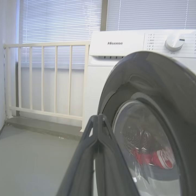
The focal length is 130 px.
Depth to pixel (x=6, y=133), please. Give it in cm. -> 139.8 centimetres
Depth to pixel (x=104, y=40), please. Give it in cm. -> 47.3 centimetres
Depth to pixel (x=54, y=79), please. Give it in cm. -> 136.0 centimetres
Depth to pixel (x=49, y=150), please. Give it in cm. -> 114.9 centimetres
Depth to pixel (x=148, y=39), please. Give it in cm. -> 43.0 centimetres
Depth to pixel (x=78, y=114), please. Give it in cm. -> 135.2 centimetres
